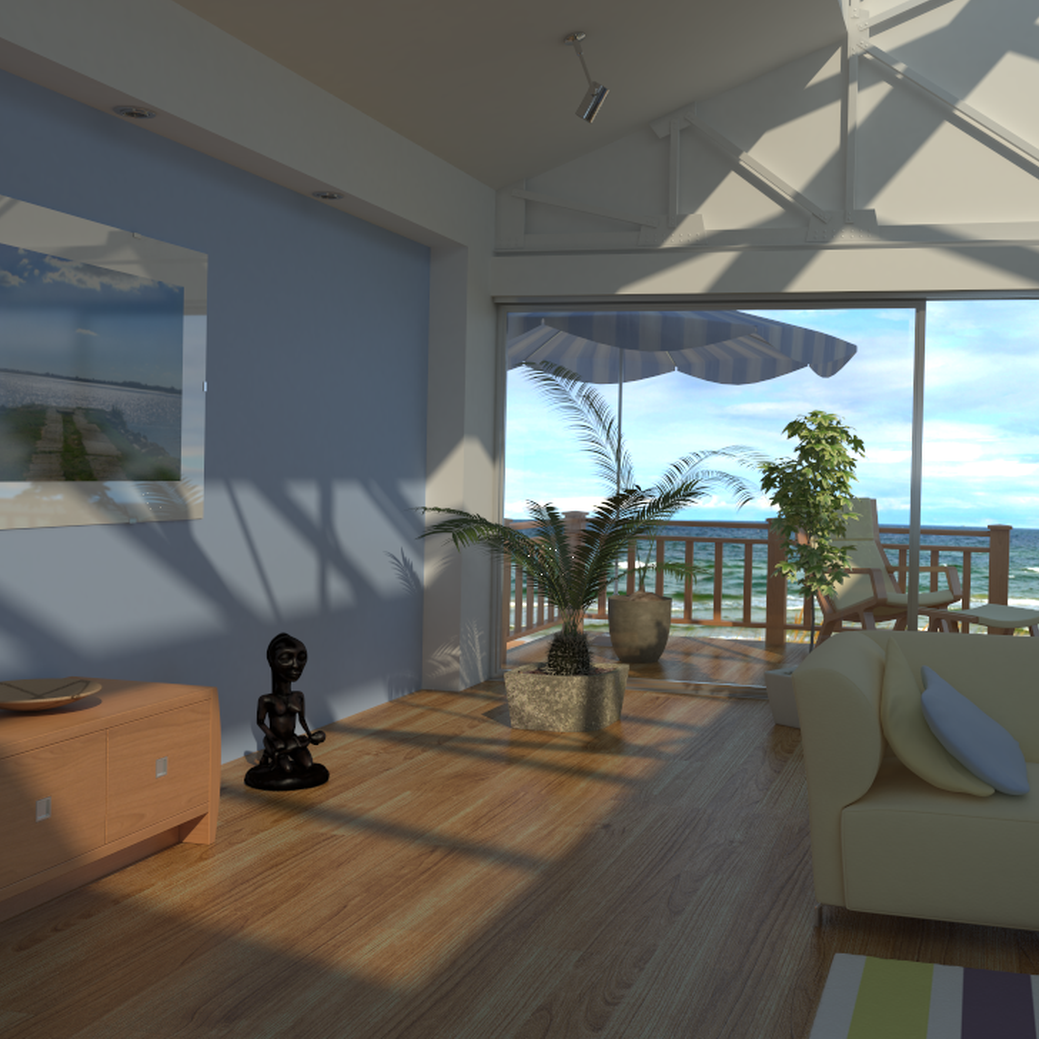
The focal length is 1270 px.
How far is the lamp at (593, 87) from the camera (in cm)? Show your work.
Endpoints: (578, 31), (593, 122)
Real size ≈ 37.7 cm
Size in the image = √((593 − 578)² + (122 − 31)²) = 92 px
Depth = focal length × real size ÷ size in the image = 1270 × 37.7 ÷ 92 = 520.4 cm
